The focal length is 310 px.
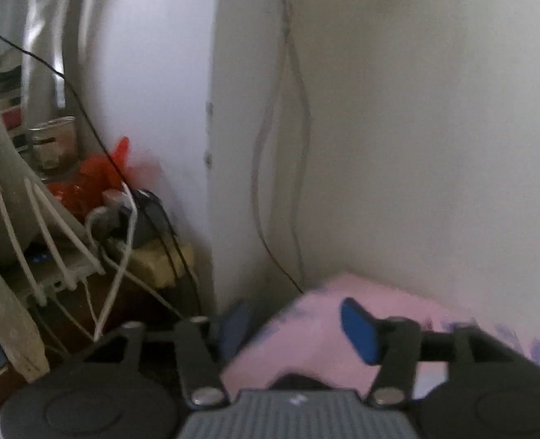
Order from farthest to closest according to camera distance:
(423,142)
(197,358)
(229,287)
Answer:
(229,287) > (423,142) > (197,358)

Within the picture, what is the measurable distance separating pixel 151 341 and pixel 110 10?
575 mm

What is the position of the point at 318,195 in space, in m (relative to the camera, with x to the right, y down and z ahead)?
(0.073, -0.037, 0.460)

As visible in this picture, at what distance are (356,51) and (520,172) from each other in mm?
264

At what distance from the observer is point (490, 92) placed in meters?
0.279

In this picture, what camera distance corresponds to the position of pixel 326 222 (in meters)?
0.462

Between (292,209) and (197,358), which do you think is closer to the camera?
(197,358)

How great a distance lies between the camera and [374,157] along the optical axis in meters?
0.393

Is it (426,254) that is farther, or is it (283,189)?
(283,189)

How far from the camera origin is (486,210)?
31.0cm

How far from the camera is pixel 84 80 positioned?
0.485m

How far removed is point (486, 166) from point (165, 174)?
1.376ft

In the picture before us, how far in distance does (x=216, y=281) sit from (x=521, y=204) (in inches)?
16.89

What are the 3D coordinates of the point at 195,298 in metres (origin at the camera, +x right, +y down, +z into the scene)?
(-0.111, 0.115, 0.435)

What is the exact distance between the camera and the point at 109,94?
17.40 inches

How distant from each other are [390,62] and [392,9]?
0.078 meters

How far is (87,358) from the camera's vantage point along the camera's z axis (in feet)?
0.231

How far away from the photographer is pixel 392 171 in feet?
1.250

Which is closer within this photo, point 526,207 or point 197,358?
point 197,358

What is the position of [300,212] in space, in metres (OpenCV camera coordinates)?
(0.049, -0.011, 0.485)

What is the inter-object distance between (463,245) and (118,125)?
54.3 cm

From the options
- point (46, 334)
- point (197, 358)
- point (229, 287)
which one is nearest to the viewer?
point (197, 358)

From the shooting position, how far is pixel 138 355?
7.2 centimetres
